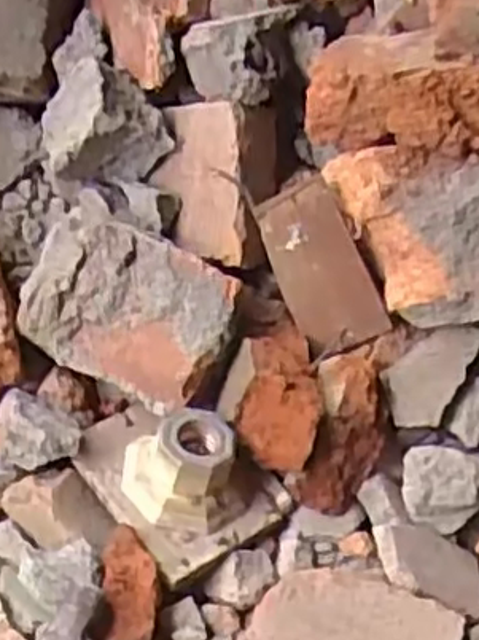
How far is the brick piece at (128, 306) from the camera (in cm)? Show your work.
Edges: (35, 265), (224, 361)
Physical size ≈ 14.8 cm
Apparent size = sqrt((224 - 35)^2 + (361 - 265)^2) = 212 px
Focal length ≈ 980 px
Depth = focal length * physical size / apparent size = 980 * 14.8 / 212 = 68.4 cm
